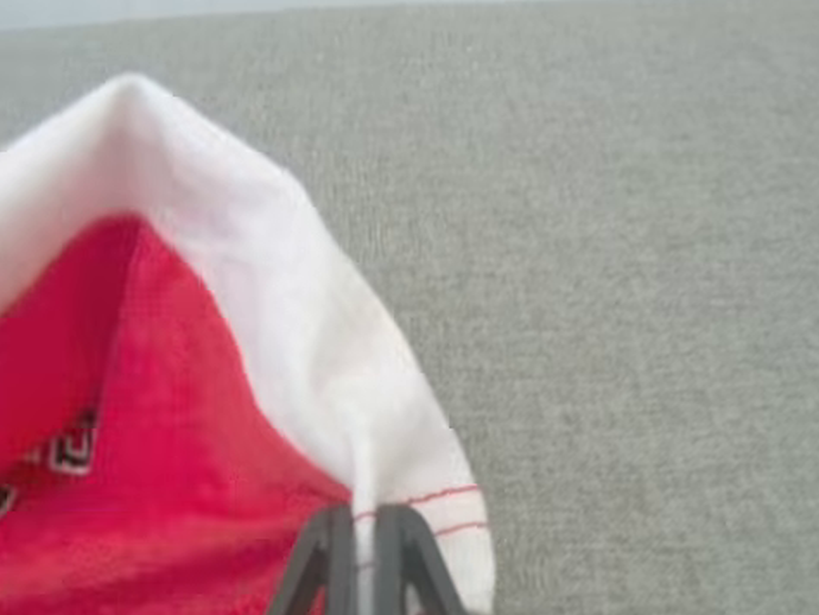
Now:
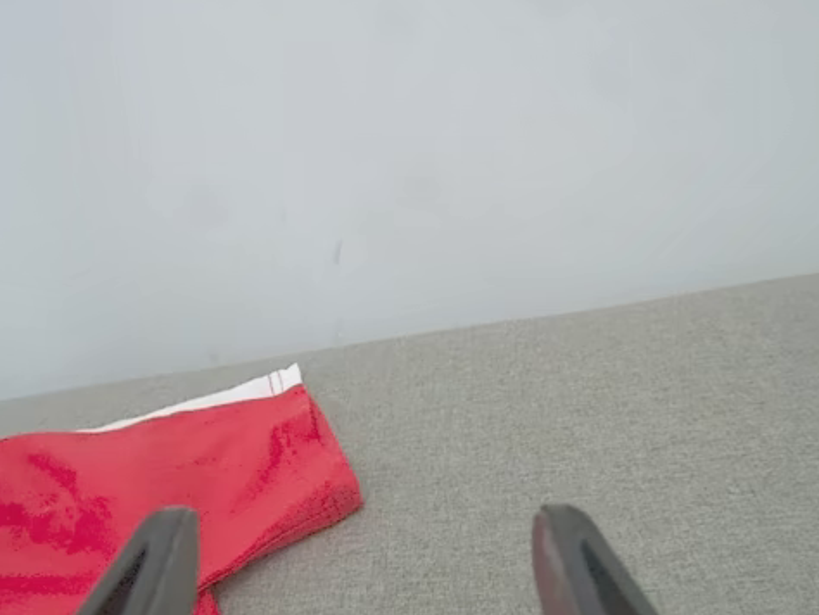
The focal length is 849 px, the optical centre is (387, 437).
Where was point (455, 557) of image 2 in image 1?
hidden
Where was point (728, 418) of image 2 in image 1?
[794, 202]
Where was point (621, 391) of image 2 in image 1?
[609, 132]
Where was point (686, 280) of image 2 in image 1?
out of view
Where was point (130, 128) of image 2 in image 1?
out of view
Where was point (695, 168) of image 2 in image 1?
out of view
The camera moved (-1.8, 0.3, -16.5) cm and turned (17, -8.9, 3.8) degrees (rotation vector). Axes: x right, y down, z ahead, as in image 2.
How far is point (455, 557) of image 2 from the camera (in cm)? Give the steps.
Same point in image 1: hidden, so can't triangulate
Estimated depth: about 31.5 cm
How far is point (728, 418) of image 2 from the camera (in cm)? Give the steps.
Same point in image 1: (794, 202)
Lens distortion: small
Corrected for the turn = (794, 202) rotated by (-17, 8.9, -3.8) degrees = (939, 419)
Parallax in x = 939 - 728 = 211 px
Pixels from centre = 939 - 387 = 552 px
Depth = (focal length * move right - pixels from centre * move ahead) / parallax = (849 * (-1.8) - 552 * (-16.5)) / 211 = (-1528.2 - (-9108)) / 211 = 7579.8 / 211 = 35.9 cm
